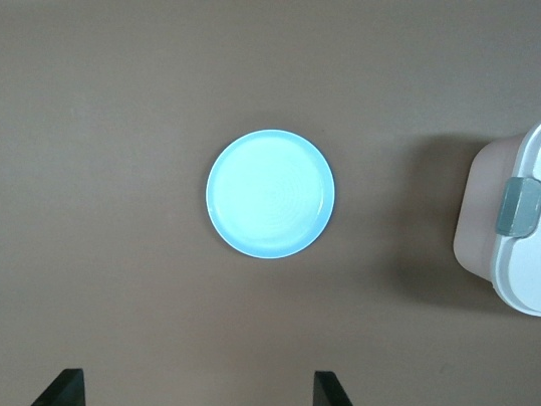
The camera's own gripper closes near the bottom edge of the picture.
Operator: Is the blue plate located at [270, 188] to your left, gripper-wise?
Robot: No.
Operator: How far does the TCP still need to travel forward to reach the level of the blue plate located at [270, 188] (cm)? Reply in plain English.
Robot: Measured along the approach axis, the fingertips are short of the blue plate located at [270, 188] by 42.8 centimeters.
